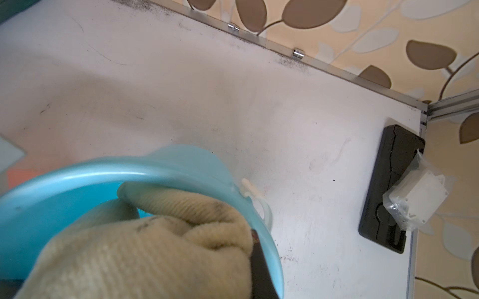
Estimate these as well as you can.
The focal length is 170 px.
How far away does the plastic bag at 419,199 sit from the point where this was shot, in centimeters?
32.4
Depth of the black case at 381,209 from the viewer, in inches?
13.9
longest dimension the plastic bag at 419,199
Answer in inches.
5.0
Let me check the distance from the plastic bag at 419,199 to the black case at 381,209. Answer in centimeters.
6.5
